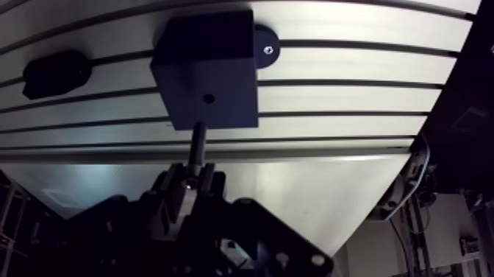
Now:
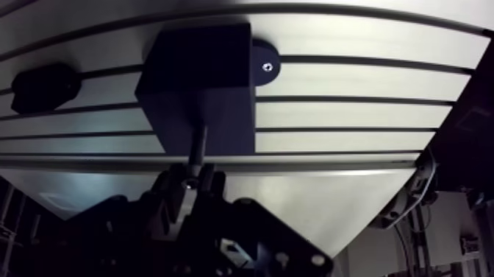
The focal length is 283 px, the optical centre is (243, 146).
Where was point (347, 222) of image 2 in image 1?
[346, 214]
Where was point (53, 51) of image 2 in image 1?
[66, 38]
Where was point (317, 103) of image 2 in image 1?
[314, 87]
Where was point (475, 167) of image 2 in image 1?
[473, 168]
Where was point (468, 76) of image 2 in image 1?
[454, 59]
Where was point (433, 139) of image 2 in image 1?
[429, 141]
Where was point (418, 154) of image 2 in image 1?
[412, 139]
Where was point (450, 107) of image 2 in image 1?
[439, 91]
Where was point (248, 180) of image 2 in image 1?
[248, 168]
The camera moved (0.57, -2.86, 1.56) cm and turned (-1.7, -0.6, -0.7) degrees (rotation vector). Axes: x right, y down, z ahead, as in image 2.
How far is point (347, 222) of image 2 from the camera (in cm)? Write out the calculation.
In image 1: (346, 214)
Lens distortion: too large to triangulate
Depth: about 53.6 cm
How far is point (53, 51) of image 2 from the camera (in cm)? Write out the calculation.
In image 1: (66, 38)
Lens distortion: too large to triangulate
Depth: about 21.7 cm
